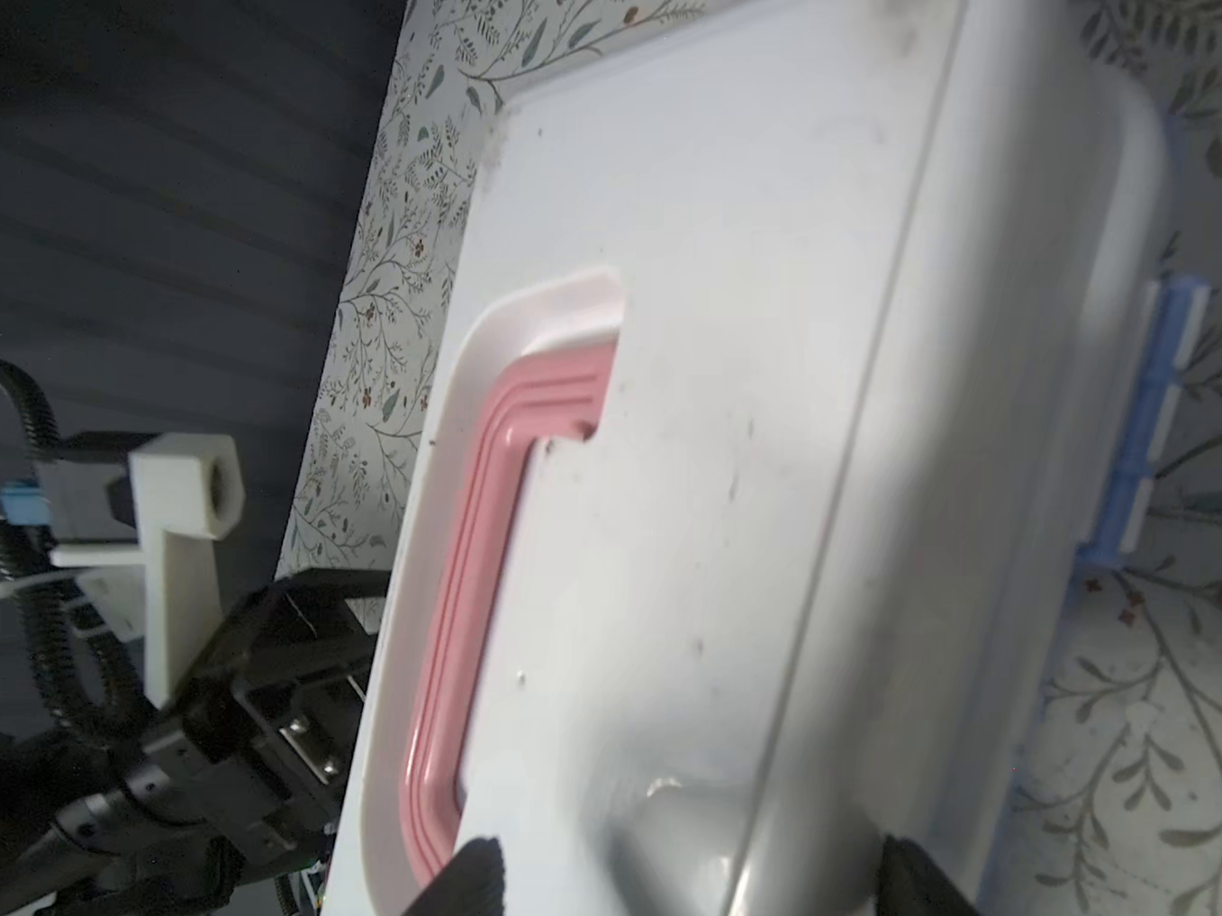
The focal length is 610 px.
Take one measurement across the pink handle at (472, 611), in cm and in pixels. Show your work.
Physical size: about 12.6 cm
Edge pixels: (401, 823), (562, 349)
Apparent size = sqrt((562 - 401)^2 + (823 - 349)^2) = 501 px
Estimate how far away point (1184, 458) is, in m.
0.156
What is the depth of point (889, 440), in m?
0.080
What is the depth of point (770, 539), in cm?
8.9
